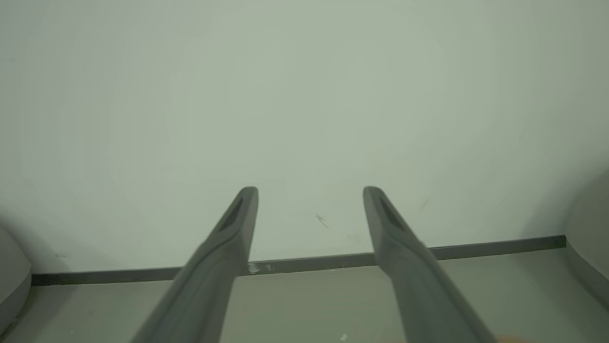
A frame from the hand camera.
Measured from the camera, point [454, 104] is 502 mm away.
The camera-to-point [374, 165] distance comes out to 577 mm.
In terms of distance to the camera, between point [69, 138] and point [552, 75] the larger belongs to point [69, 138].
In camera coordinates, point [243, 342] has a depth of 553 mm.
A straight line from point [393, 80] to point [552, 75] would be 312 mm long.
